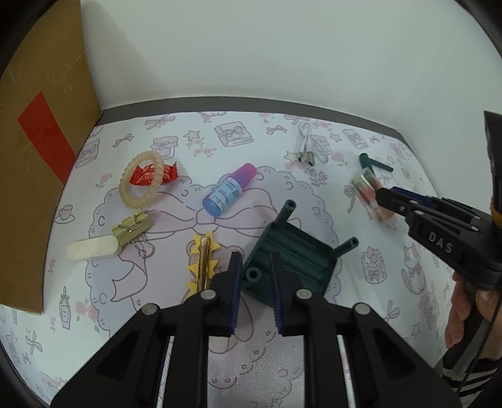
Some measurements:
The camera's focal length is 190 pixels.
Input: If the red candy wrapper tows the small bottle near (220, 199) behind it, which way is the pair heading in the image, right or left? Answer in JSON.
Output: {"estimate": "left"}
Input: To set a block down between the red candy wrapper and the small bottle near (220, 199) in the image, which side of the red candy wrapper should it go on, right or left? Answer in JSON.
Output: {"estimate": "right"}
